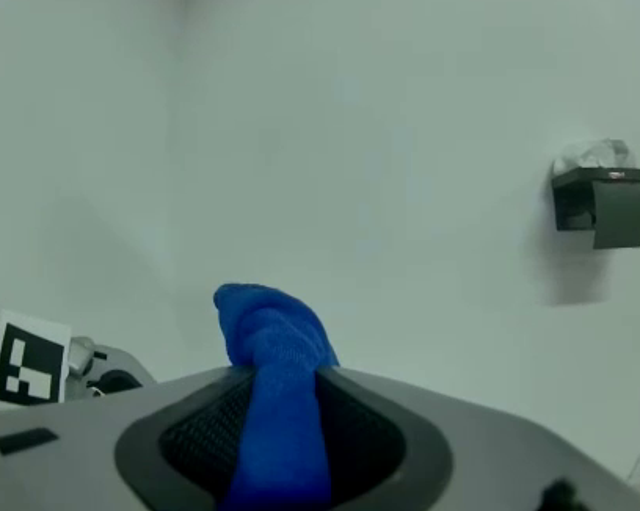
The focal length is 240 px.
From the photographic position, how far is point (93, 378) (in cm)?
14.5

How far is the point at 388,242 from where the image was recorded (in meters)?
0.493

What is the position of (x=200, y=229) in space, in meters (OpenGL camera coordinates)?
(-0.374, 0.081, -0.678)

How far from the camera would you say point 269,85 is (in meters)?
0.562

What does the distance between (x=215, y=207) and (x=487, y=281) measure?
0.701 meters

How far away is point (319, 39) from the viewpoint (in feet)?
1.646

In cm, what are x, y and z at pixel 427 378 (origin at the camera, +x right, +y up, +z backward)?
(23.7, -26.3, -47.1)

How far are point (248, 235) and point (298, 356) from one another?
55.2 centimetres

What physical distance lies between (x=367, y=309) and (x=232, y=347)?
435 millimetres

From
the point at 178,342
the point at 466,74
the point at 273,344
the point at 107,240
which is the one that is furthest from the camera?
the point at 178,342

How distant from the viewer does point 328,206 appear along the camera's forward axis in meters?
0.533

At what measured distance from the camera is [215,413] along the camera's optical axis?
0.217ft

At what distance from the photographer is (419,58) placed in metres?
0.430

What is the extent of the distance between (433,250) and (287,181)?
0.366m

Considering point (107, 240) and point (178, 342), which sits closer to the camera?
point (107, 240)

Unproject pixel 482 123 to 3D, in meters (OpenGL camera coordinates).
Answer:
(0.337, 0.262, -0.406)

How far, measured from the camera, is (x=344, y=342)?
1.759 feet

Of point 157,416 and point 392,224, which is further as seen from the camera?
point 392,224

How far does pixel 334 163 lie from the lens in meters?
0.522

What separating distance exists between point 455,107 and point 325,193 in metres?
0.338

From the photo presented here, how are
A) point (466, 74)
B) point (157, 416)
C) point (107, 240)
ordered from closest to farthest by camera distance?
point (157, 416) < point (466, 74) < point (107, 240)

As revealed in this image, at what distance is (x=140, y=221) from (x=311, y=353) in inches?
30.64

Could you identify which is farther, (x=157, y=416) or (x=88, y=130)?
(x=88, y=130)
